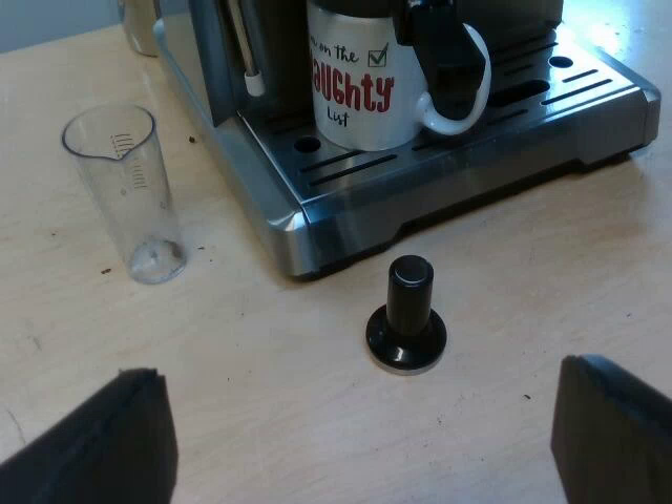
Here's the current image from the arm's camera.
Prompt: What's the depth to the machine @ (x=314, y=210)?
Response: about 39.8 centimetres

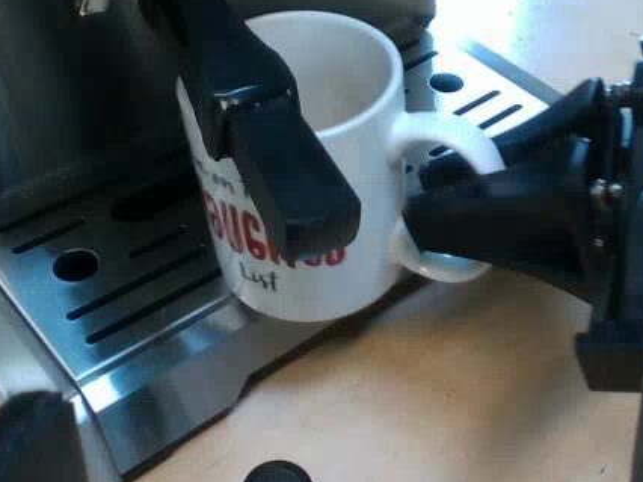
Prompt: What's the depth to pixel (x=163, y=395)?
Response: about 35.8 centimetres

